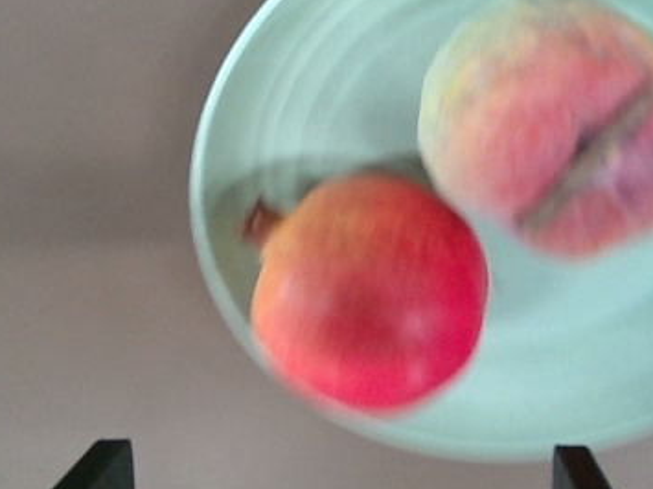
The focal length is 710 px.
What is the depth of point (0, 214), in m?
0.271
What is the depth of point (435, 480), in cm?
34.6
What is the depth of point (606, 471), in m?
0.343
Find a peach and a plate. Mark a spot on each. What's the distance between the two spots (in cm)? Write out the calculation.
Peach: pixel (561, 133), depth ≈ 18.1 cm
Plate: pixel (606, 350), depth ≈ 29.3 cm
Offset in the image plane ≈ 9.0 cm
Depth offset = 29.3 - 18.1 = 11.2 cm
Distance = √(offset in the image plane² + depth offset²) = √(9.0² + 11.2²) = 14.4 cm
